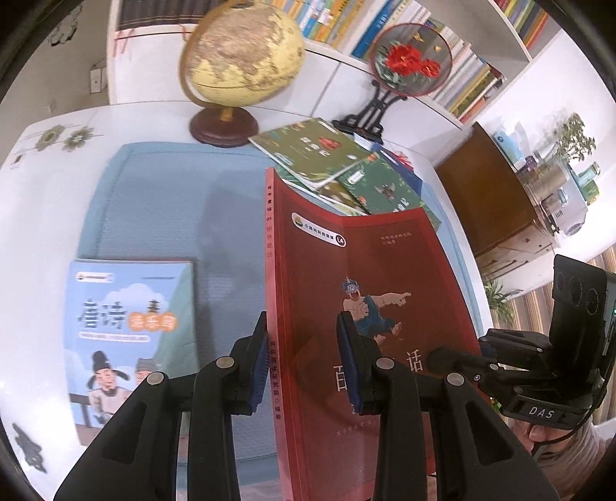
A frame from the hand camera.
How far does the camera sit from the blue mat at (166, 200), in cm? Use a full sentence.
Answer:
The camera depth at the blue mat at (166, 200) is 28.2 centimetres.
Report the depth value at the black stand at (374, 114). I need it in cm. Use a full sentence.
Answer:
From where the picture was taken, the black stand at (374, 114) is about 50.0 centimetres away.
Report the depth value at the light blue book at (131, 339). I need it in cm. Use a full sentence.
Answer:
The light blue book at (131, 339) is at a depth of 18.8 centimetres.
